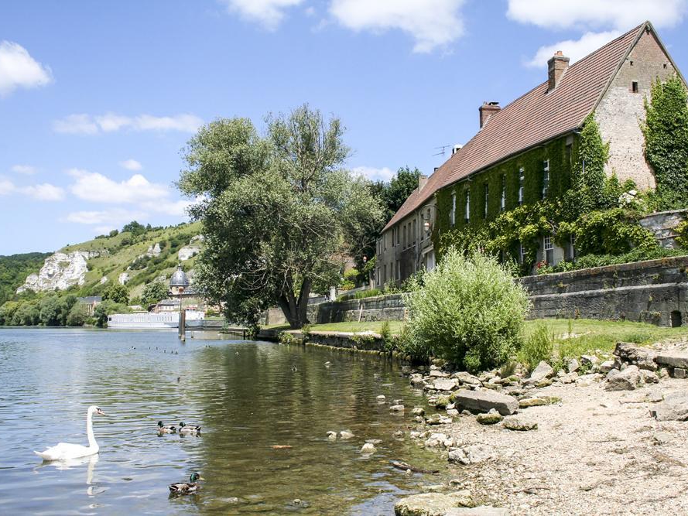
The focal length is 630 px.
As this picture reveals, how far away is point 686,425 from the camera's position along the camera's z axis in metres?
9.52

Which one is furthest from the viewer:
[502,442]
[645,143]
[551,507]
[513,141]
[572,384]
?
[513,141]

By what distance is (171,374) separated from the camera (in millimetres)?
26252

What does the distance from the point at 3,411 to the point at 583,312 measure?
730 inches

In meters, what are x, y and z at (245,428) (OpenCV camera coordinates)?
(-2.10, 3.66, 13.57)

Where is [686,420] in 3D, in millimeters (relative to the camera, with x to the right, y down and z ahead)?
(5258, 2498, 9768)

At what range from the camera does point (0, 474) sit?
33.8 ft

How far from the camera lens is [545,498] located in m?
7.77

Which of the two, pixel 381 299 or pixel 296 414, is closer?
pixel 296 414

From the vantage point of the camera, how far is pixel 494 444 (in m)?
10.9

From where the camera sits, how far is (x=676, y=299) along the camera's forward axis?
18675 mm

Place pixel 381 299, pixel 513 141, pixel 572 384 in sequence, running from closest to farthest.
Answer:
pixel 572 384, pixel 513 141, pixel 381 299

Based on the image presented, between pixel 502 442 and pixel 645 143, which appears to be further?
pixel 645 143

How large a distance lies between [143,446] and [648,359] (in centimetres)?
1066

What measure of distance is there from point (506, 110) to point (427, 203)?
8.37 m

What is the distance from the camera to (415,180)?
65.8 meters

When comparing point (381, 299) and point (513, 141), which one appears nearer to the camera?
point (513, 141)

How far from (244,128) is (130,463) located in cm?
3730

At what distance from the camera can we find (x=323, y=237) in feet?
148

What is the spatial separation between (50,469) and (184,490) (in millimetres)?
3212

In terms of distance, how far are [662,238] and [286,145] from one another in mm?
29368

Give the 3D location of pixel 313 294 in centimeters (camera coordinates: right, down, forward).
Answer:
(-364, 427, 7456)

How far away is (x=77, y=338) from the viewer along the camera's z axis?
67.1m
